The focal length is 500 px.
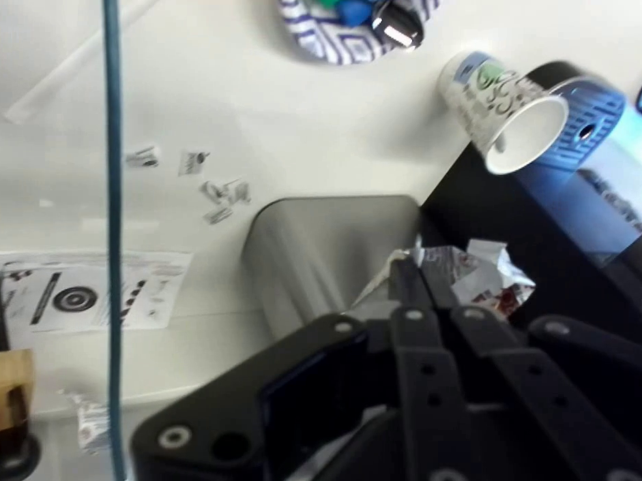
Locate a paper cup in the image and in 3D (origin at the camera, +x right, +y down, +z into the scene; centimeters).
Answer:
(482, 96), at (15.3, -13.7, 47.5)

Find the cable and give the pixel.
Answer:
(114,199)

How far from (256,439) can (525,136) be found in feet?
1.62

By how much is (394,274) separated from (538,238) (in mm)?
446

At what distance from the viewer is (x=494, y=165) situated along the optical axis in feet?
1.64

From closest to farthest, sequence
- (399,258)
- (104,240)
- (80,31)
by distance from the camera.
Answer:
(399,258), (80,31), (104,240)

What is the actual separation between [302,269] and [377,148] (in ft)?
0.54

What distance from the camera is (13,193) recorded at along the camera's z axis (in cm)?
42.1

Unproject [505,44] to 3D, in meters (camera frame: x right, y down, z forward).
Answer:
(0.189, -0.201, 0.514)

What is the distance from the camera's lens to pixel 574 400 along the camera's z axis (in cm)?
8.9

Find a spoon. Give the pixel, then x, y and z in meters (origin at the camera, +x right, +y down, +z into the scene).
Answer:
(397,24), at (0.060, -0.171, 0.395)

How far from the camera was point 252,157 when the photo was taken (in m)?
0.49

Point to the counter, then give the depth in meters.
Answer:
[305,133], 0.498 meters

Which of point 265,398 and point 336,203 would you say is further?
point 336,203

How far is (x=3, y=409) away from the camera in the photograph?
40.0 centimetres

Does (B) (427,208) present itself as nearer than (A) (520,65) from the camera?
No

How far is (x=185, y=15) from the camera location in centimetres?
37.5

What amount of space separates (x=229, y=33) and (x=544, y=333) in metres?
0.36

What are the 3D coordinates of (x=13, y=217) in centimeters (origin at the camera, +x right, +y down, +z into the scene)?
(-26.9, -2.0, 43.9)

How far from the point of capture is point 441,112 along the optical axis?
554 mm

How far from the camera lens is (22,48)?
0.34 meters
